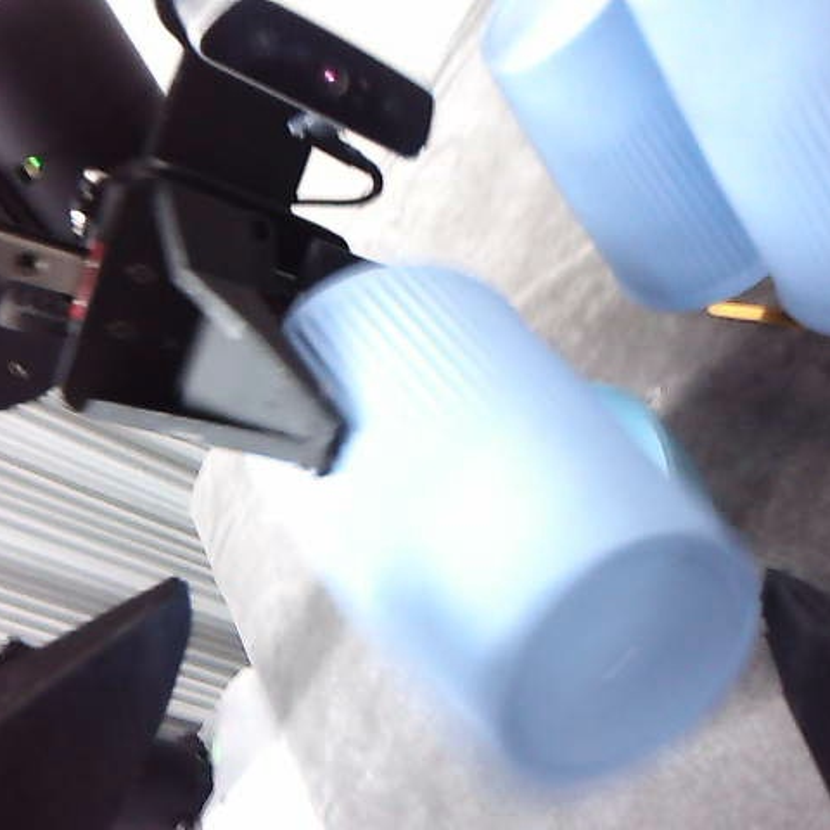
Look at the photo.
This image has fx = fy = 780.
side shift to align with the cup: Right: 0.003 metres.
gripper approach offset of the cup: 0.022 metres.
